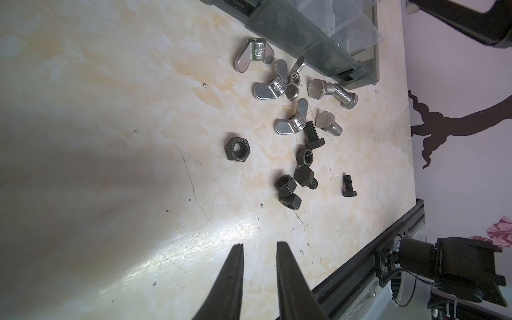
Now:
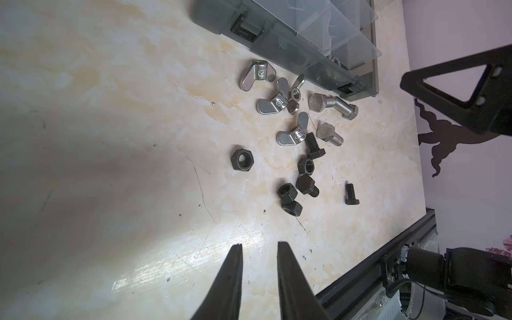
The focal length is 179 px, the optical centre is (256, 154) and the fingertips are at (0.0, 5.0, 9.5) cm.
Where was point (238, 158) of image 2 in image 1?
[233, 147]
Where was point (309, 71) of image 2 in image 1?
[309, 54]
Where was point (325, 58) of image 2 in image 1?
[328, 39]
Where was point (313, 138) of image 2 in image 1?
[312, 126]
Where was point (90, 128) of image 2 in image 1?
[51, 109]
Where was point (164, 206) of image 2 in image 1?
[149, 201]
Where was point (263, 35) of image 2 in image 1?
[262, 8]
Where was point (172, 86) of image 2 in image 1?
[155, 61]
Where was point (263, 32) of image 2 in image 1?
[262, 4]
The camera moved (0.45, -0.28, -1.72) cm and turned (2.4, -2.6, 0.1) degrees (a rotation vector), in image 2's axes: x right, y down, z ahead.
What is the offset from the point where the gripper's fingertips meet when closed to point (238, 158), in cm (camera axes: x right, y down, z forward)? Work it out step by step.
Match in image 1: (233, 147)
Lens distortion: small
Without the rotation = (233, 147) rotated by (-2.4, 2.6, -0.1) degrees = (241, 155)
Parallax in x = 241 - 238 = 3 px, too small to triangulate
Estimated depth ≈ 17.7 cm
Right of the camera = (x - centre x) * depth / focal length = (238 - 256) * 17.7 / 179 = -1.8 cm
Down from the camera = (y - centre y) * depth / focal length = (158 - 154) * 17.7 / 179 = 0.4 cm
Offset = (right, down, depth) - fingertips = (-1.8, 0.4, 17.7) - (0.0, 5.0, 9.5) = (-1.8, -4.6, 8.2) cm
If I closed now, would that point be between the fingertips? no
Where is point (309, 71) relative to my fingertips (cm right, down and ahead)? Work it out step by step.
Match in image 1: (309, 54)
Lens distortion: small
Without the rotation = (309, 54) rotated by (-2.4, 2.6, -0.1) degrees = (317, 62)
Parallax in y = 62 - 71 = -9 px, too small to triangulate
Estimated depth ≈ 24.1 cm
Right of the camera ≈ 7.0 cm
Down from the camera ≈ -10.5 cm
Offset = (right, down, depth) - fingertips = (7.0, -10.5, 24.1) - (0.0, 5.0, 9.5) = (7.0, -15.5, 14.6) cm
If I closed now, would that point be between the fingertips? no
